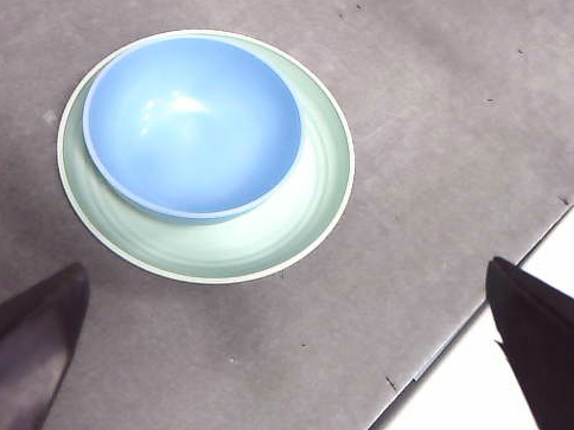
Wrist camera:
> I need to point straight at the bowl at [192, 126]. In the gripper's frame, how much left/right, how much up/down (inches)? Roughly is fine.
Left: 3 in / down: 2 in.
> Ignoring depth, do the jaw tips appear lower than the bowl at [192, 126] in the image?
Yes.
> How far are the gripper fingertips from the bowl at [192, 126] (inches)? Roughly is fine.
11 in.
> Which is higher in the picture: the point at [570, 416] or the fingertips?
The fingertips.
